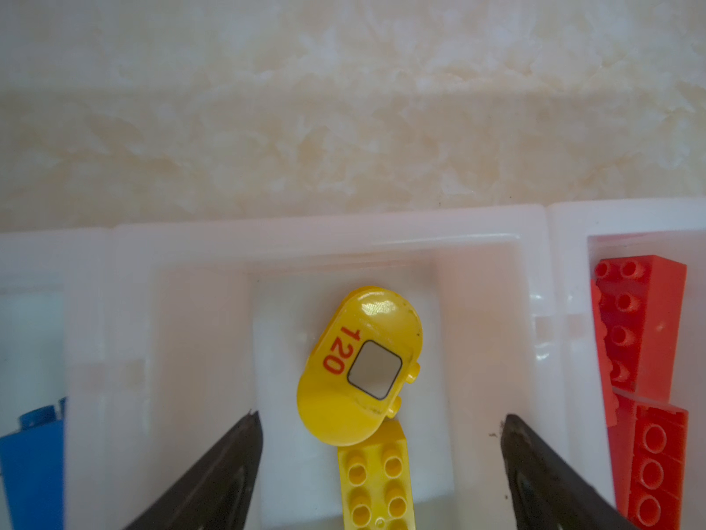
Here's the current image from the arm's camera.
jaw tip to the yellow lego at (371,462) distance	0.05 metres
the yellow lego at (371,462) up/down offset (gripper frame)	down: 0.05 metres
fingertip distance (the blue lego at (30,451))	0.13 metres
